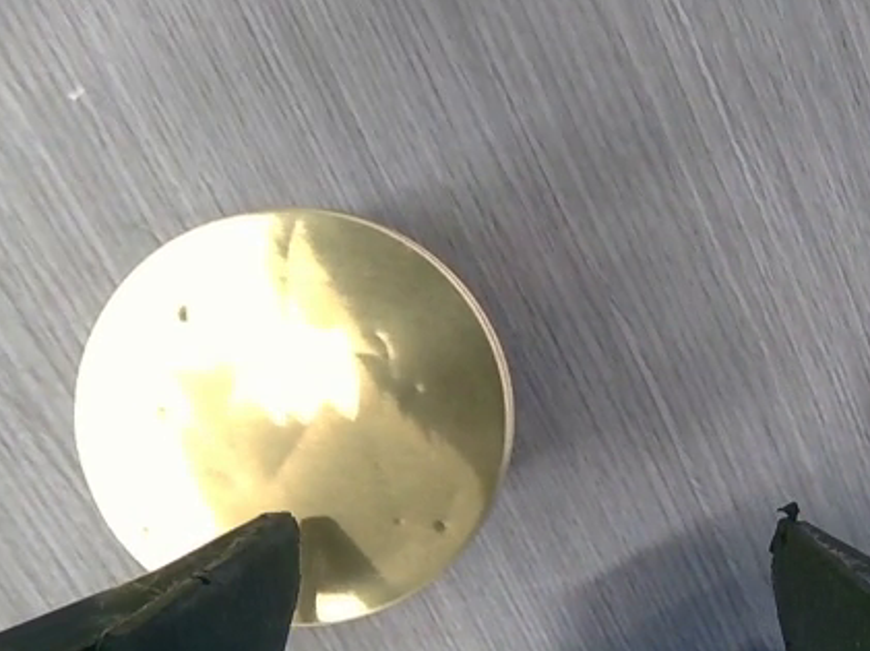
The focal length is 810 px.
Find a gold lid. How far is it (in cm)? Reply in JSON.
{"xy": [290, 360], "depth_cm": 15.7}
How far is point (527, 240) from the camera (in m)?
0.23
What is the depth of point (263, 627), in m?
0.13
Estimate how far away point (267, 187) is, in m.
0.21
